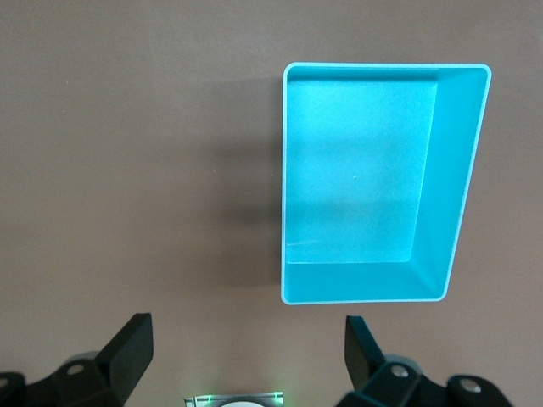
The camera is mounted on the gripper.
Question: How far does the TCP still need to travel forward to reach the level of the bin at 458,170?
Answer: 10.8 inches ahead.

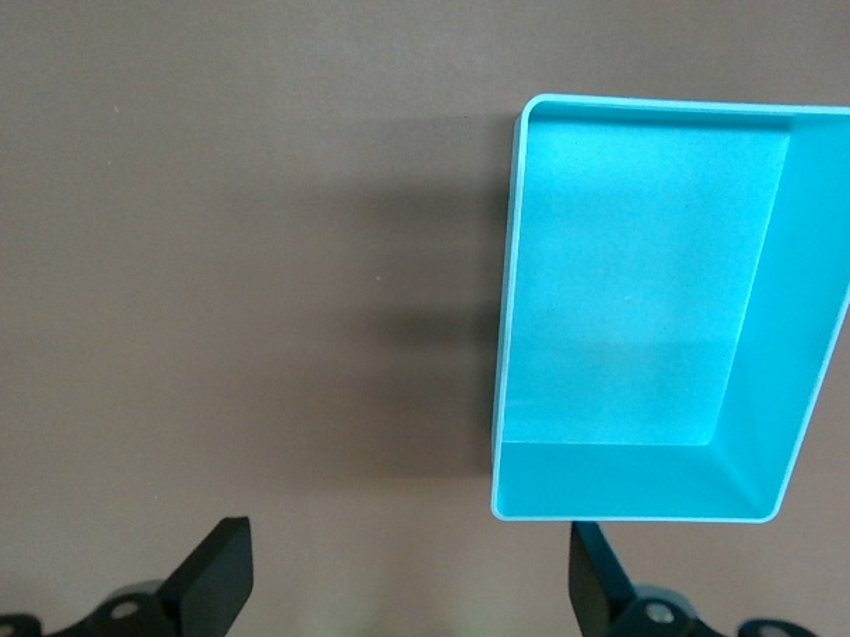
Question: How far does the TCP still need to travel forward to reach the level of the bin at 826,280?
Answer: 9.3 inches ahead.

